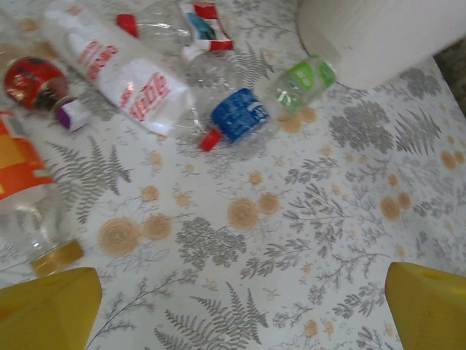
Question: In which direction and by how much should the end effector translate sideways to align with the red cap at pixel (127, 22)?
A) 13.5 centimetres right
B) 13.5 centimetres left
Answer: B

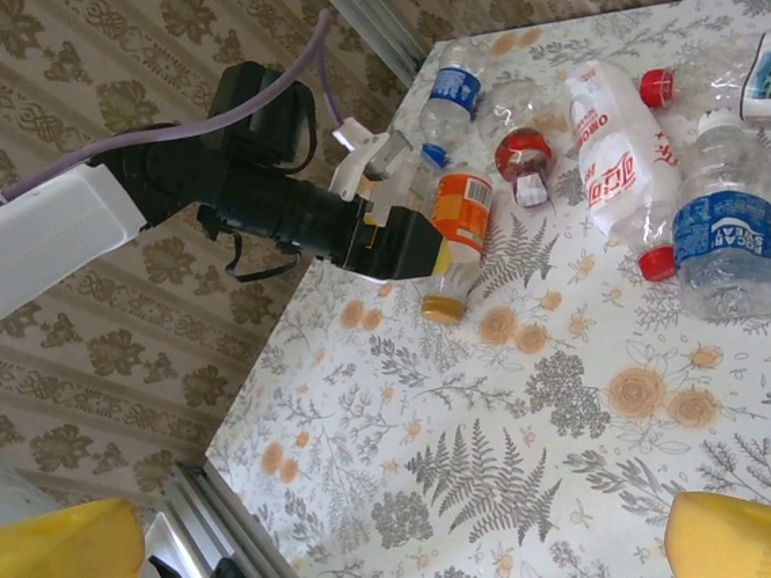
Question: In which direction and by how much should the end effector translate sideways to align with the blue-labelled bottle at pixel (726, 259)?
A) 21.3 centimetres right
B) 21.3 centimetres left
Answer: A

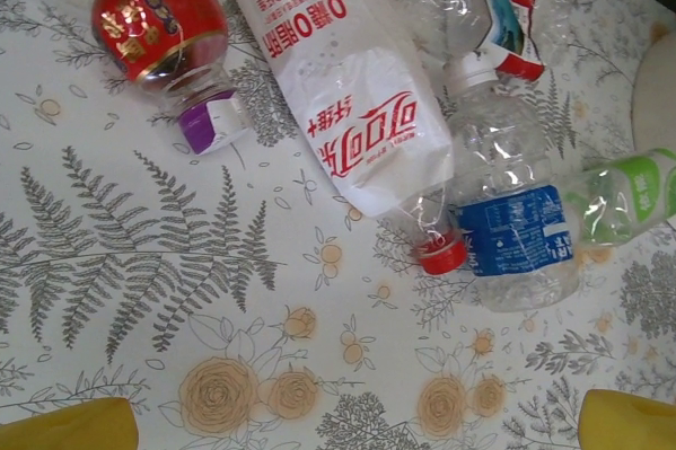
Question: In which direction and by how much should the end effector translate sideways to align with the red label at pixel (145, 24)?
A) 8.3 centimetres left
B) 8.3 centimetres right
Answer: A

